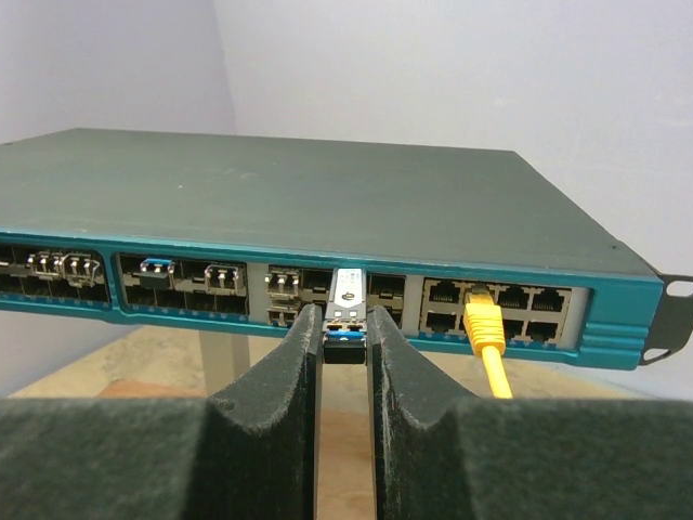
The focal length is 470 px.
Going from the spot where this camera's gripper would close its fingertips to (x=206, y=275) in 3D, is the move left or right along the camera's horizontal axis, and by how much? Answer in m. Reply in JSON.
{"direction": "left", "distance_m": 0.057}

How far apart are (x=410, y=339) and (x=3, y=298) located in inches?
7.55

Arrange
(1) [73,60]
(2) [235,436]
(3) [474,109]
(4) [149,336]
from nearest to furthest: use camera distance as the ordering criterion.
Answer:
(2) [235,436] → (3) [474,109] → (1) [73,60] → (4) [149,336]

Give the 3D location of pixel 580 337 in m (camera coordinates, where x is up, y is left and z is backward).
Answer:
(-0.032, -0.097, -0.192)

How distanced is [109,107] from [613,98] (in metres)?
0.64

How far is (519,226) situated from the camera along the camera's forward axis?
0.23m

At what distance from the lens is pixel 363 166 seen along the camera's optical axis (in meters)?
0.35

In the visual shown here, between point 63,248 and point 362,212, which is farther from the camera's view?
point 362,212

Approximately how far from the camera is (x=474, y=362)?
58.4 centimetres

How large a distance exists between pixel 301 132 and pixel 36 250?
571 millimetres

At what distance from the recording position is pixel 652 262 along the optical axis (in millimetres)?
480

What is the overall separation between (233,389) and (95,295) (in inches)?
6.26

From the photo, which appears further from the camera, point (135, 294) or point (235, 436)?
point (135, 294)

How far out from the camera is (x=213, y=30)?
0.77 metres

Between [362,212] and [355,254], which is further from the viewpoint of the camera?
[362,212]

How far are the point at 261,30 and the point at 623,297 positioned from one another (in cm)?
69.4

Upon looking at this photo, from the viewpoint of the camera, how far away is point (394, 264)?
18.8 centimetres

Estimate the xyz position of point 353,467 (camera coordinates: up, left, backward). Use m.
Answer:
(-0.198, -0.007, -0.444)

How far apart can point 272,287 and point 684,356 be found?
0.50 m

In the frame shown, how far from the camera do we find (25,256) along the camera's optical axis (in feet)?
0.69

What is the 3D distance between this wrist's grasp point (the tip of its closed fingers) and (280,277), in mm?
56

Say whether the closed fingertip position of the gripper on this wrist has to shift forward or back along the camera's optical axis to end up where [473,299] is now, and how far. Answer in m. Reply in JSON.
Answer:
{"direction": "forward", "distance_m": 0.037}

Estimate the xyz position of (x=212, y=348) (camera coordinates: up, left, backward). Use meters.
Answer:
(-0.069, 0.105, -0.369)

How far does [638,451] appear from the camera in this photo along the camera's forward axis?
0.107ft

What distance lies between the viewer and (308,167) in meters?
0.34

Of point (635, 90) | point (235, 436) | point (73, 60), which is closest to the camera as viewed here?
point (235, 436)

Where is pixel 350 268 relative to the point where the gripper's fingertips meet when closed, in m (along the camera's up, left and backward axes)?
(0.025, -0.002, -0.042)
